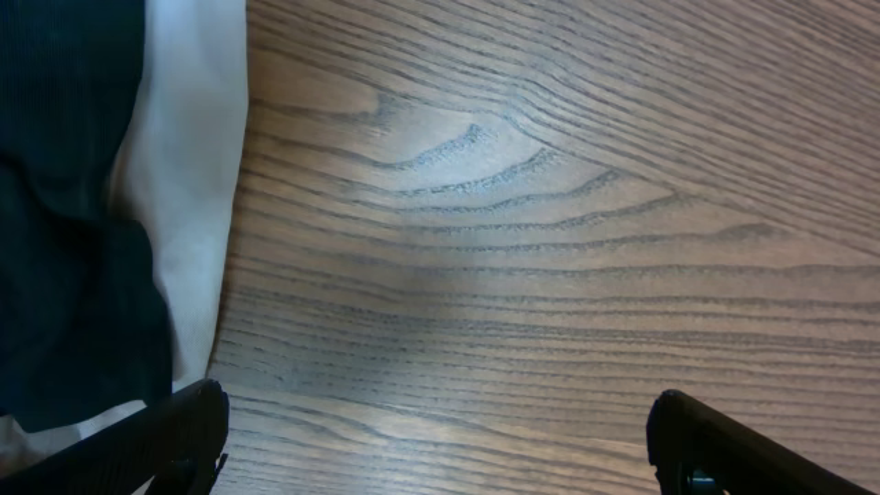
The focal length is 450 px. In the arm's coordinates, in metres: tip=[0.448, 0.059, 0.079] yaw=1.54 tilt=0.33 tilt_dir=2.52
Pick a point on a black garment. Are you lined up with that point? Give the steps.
Black garment: at (84, 314)
Spot straight below the gripper: (398, 293)
Gap right in the picture: about -0.096 m
Gap up in the picture: about 0.006 m (as if seen from straight overhead; perspective puts the point's pixel below the landing spot)
Picture right, in the arm's axes = (cos(yaw), sin(yaw)) = (cos(1.54), sin(1.54)) = (0.031, 1.000)
Picture up, in the arm's axes = (-sin(yaw), cos(yaw)) = (-1.000, 0.031)
Move = gap right * picture right + gap up * picture up = -0.096 * (0.031, 1.000) + 0.006 * (-1.000, 0.031) = (-0.009, -0.096) m
Goal = tip + move = (0.448, 0.059) + (-0.009, -0.096) = (0.439, -0.037) m
Distance to move = sqrt((-0.009)^2 + (-0.096)^2) = 0.096 m
Lined up (within 0.02 m)? 0.096 >= 0.02, so no
